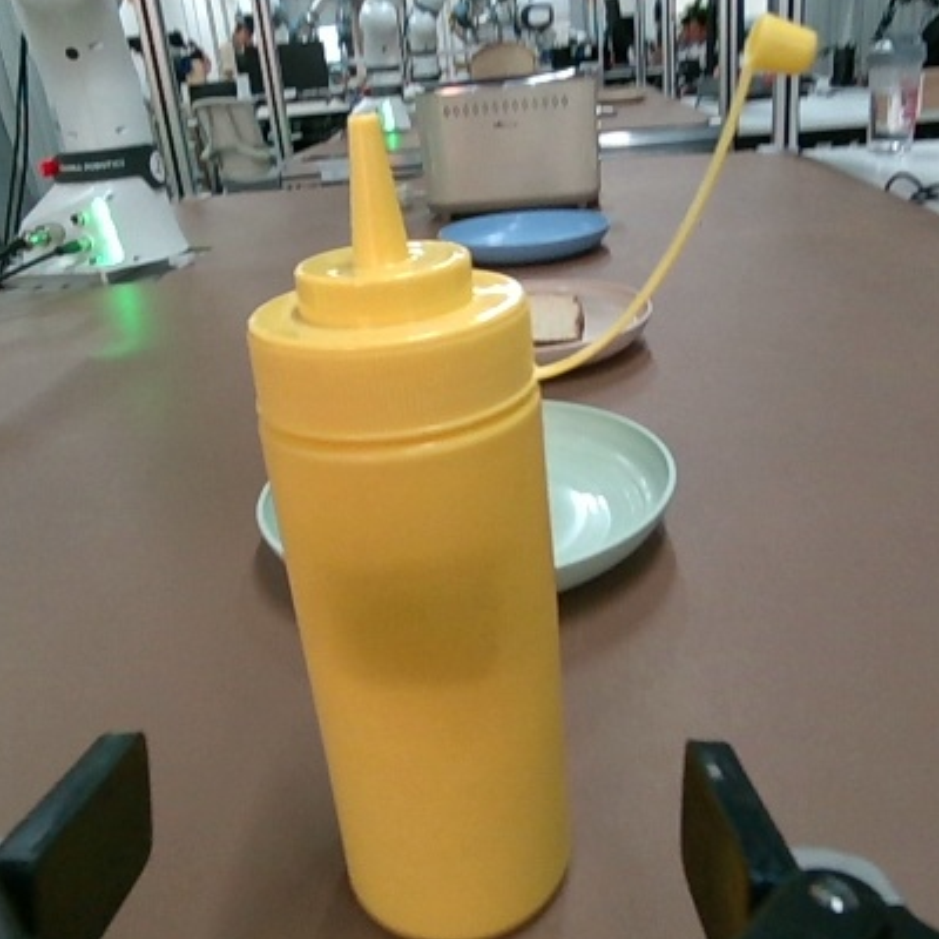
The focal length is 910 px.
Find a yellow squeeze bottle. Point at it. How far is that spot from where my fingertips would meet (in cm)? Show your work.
Where the fingertips would meet: at (425, 759), depth ≈ 16.4 cm
Yellow squeeze bottle: at (423, 613), depth ≈ 19.2 cm
Forward = object depth − fingertip depth = 19.2 − 16.4 = 2.8 cm
Right of the fingertips ≈ -0.2 cm
Down from the fingertips ≈ -2.1 cm
Total distance = √(forward² + right² + down²) = √(2.8² + (-0.2)² + (-2.1)²) = 3.5 cm
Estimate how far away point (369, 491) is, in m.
0.18
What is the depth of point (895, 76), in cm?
154.6
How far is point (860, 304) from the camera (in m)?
0.74
